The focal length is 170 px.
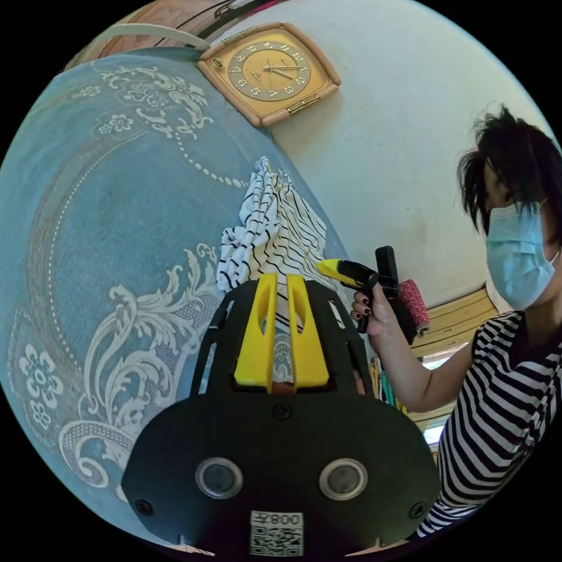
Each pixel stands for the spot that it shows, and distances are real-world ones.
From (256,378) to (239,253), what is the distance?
161 millimetres

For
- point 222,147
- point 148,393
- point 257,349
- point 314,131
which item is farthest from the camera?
point 314,131

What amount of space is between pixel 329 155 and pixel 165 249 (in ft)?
2.484

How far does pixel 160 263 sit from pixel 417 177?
102.9 cm

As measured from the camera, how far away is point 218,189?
0.769ft

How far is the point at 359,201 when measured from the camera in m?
0.765

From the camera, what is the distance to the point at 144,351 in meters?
0.105

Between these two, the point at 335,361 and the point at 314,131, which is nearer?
the point at 335,361

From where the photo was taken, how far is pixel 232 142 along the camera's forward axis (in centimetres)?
29.9

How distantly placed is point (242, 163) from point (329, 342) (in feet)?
1.248

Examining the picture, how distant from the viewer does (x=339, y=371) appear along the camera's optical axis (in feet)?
0.208

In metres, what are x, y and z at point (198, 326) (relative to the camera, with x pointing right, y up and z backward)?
(-0.081, -0.044, -0.154)

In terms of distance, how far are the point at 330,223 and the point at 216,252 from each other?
2.538 ft

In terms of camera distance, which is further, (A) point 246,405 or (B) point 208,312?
(B) point 208,312

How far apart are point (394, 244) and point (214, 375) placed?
1198mm

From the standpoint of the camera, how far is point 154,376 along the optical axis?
0.104 metres

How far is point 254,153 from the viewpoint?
0.373m

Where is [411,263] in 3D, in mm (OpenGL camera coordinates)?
(963, 127, -1056)

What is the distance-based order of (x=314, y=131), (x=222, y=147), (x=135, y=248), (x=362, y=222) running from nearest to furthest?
(x=135, y=248) < (x=222, y=147) < (x=314, y=131) < (x=362, y=222)

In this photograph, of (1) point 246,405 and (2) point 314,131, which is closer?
(1) point 246,405

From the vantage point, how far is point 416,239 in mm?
886

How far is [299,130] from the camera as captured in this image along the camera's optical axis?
533 mm

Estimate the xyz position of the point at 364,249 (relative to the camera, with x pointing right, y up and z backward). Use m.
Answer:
(0.531, 0.203, -1.010)
